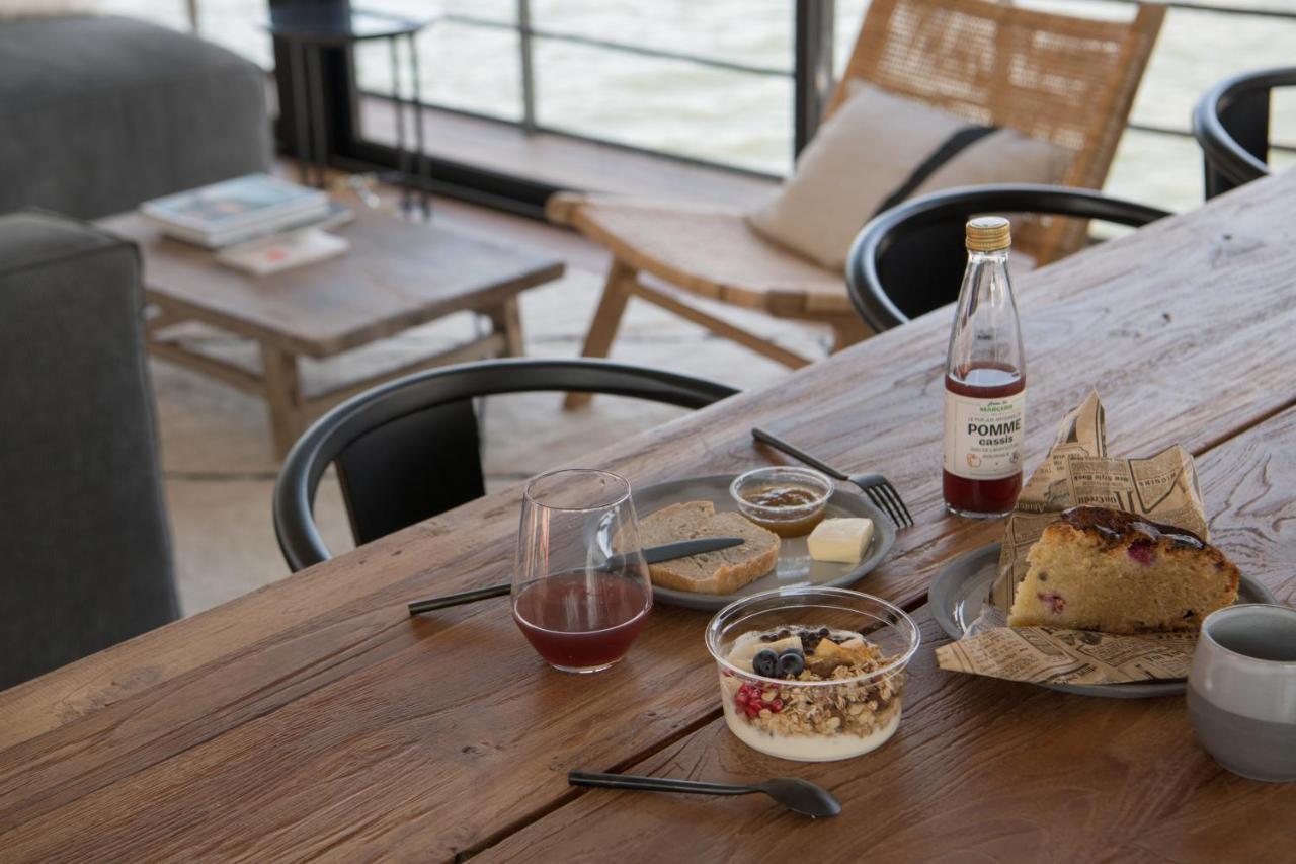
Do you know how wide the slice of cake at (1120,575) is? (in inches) Roughly 2.7 inches
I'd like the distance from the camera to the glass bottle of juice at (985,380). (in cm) Roughly 153.9 centimetres
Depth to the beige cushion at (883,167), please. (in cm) Roughly 334.8 centimetres
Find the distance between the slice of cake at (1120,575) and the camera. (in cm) Roughly 139.0 centimetres
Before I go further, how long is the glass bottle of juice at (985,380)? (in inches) Roughly 7.6 inches
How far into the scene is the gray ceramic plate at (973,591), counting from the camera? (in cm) Roughly 147.3 centimetres
